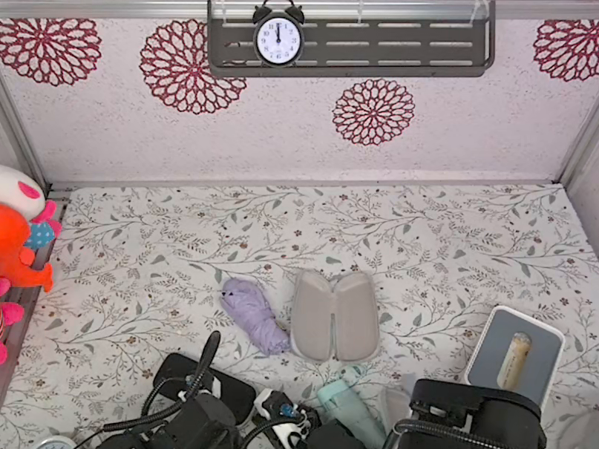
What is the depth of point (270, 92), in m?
1.113
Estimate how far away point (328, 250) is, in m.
1.135
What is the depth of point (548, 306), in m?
1.043
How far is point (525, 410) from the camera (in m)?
0.534
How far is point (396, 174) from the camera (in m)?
1.282
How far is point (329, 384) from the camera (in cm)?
92.8
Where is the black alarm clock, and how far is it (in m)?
(278, 41), 0.921 m
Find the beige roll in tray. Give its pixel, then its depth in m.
(516, 356), 0.947 m
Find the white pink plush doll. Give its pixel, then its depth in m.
(8, 188), 0.963 m
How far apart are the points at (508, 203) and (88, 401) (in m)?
0.942
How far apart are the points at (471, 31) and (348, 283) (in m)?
0.498
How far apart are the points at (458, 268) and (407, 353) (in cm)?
22.6
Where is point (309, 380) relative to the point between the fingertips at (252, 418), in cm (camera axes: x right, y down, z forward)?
9.4, -4.7, 5.4
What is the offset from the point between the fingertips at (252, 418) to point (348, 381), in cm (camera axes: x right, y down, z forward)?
16.0, -4.8, 4.5
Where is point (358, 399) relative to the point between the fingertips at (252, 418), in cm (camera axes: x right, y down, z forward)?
17.3, -2.6, 1.2
